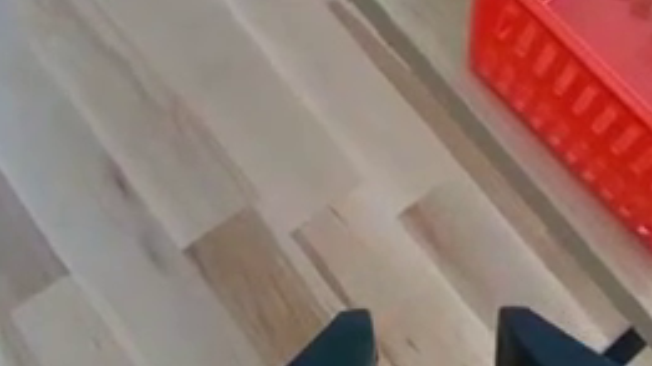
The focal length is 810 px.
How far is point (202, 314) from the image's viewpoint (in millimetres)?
357

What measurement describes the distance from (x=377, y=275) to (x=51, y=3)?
209 mm

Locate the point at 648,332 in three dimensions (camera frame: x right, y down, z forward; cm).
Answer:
(9.2, 4.3, 22.5)

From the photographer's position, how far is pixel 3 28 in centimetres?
39.9

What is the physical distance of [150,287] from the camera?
359mm

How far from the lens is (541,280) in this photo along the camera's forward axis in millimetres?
384

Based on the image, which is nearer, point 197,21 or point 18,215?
point 18,215

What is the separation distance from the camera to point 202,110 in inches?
15.58

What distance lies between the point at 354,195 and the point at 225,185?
62 millimetres

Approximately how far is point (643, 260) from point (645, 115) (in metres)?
0.061

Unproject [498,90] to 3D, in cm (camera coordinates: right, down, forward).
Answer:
(5.0, -2.6, 22.9)

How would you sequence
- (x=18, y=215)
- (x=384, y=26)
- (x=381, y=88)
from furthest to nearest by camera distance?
(x=381, y=88) > (x=18, y=215) > (x=384, y=26)

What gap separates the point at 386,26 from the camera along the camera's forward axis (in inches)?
9.98

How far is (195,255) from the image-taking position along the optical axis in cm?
36.7

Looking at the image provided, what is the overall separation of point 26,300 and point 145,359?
0.188ft

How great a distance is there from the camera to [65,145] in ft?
1.247

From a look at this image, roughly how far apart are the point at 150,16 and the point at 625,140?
28.1cm

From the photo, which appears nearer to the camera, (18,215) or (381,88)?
(18,215)

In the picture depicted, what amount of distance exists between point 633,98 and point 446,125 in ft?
0.754

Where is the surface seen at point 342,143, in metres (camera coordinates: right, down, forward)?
(0.009, -0.019, 0.398)

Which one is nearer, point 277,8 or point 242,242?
point 242,242

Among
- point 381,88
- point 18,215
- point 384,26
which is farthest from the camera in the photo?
point 381,88

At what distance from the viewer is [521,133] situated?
23.5 cm
